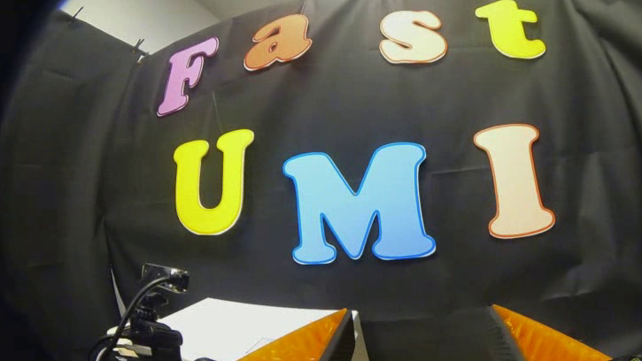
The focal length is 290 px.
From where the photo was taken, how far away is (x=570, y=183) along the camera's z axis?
0.470 meters

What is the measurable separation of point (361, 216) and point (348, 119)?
269 mm

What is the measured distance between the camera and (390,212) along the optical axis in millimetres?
626

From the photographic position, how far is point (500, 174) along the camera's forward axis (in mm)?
547

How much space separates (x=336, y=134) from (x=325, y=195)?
0.556 feet

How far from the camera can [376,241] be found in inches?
24.84

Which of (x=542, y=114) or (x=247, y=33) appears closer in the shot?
(x=542, y=114)

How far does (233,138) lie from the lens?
2.528 feet

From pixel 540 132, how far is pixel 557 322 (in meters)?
0.548

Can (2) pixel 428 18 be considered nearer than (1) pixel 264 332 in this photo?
No

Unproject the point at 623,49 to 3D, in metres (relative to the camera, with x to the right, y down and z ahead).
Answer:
(0.741, -0.442, 0.330)

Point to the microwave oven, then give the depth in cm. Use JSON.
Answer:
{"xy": [234, 329], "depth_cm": 47.5}

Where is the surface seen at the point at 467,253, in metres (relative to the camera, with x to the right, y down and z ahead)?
(0.321, 0.189, 0.550)

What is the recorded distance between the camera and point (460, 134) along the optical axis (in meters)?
0.595

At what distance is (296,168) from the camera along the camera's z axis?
71.0cm

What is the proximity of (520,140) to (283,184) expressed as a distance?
596 millimetres

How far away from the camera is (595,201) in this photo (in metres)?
0.426
